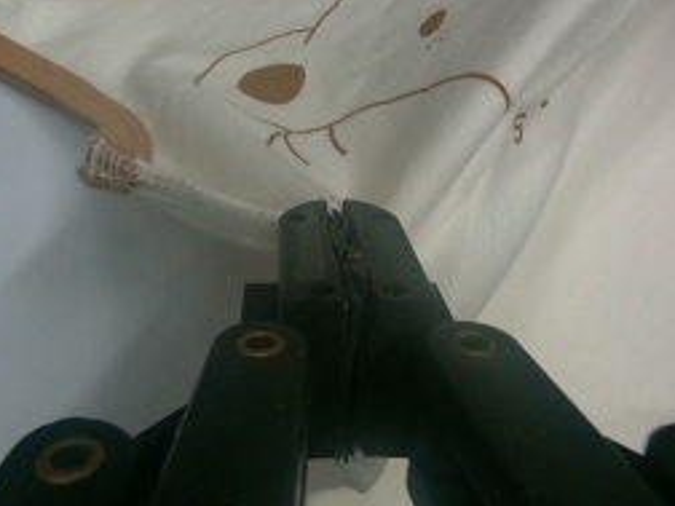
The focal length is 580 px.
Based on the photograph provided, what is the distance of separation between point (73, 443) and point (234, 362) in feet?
0.064

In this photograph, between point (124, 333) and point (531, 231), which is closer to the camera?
point (124, 333)

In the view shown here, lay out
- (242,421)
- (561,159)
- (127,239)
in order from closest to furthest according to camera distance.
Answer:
(242,421) → (127,239) → (561,159)

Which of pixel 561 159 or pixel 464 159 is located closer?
pixel 464 159

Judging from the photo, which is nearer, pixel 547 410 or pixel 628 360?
pixel 547 410

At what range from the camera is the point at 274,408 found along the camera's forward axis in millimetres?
62

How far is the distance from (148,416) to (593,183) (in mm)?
159

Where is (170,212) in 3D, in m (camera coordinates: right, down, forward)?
(-0.049, -0.012, 0.167)

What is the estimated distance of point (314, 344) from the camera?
8.1 cm

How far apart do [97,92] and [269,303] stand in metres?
0.138

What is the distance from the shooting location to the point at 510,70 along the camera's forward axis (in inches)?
6.10

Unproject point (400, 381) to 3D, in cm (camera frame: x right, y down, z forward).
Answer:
(0.8, 1.8, 8.2)

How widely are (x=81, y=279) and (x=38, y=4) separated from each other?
0.379 feet

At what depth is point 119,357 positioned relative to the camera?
0.522ft

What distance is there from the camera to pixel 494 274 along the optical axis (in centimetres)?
17.4

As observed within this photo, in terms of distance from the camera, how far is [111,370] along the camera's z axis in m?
0.157

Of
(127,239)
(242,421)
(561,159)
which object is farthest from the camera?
(561,159)

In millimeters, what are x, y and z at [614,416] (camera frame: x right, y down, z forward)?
(77, 45, 171)

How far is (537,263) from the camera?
18.7 centimetres

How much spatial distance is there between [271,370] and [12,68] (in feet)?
0.584

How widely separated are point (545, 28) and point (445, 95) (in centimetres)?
3.2

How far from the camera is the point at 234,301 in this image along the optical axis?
0.169m

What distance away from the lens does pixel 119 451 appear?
0.058m
